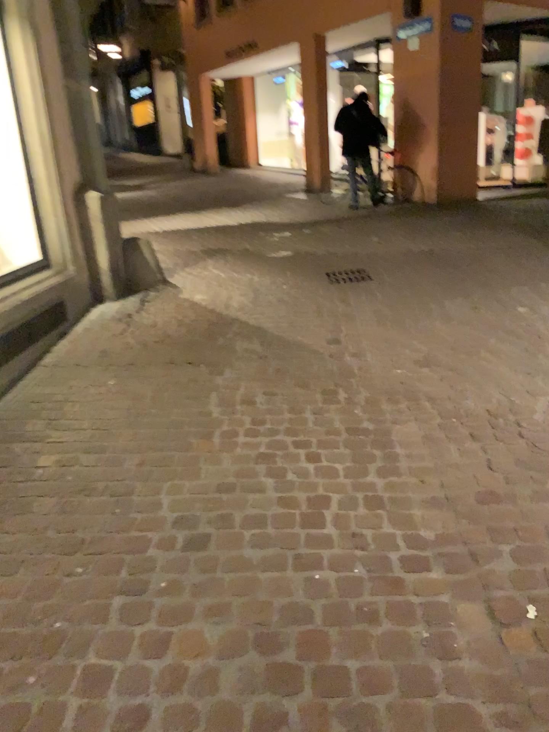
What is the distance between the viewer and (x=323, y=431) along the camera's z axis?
8.80 ft

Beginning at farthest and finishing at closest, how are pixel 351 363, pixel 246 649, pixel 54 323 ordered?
pixel 54 323 → pixel 351 363 → pixel 246 649

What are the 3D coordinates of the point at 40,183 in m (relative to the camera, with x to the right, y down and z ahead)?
(-1.62, -1.22, 4.22)

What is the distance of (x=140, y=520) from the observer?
2.14 metres

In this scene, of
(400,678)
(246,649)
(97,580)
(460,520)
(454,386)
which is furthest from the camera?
(454,386)

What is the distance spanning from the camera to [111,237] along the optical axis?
193 inches

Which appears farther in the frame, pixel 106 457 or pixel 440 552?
pixel 106 457

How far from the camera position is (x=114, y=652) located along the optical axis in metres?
1.62

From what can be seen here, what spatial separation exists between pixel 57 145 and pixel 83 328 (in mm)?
1307

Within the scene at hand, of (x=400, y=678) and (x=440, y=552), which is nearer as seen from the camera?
(x=400, y=678)

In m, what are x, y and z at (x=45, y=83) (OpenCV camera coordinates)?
(-1.56, -1.88, 4.16)

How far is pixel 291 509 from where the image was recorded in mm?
2170

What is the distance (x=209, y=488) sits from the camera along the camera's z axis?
7.56ft

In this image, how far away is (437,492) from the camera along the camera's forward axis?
7.30 feet

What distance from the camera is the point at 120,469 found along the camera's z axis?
2461 mm

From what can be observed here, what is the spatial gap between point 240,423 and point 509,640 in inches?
58.6

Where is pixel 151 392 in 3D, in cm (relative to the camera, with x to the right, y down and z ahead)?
(-64, 18, 317)

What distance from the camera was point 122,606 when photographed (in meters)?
1.77

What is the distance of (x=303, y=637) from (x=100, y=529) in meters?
0.84

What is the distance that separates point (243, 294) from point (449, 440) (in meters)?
2.59

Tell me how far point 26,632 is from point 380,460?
4.58 feet

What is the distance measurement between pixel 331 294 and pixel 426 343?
1.23 metres

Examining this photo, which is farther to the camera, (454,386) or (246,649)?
(454,386)
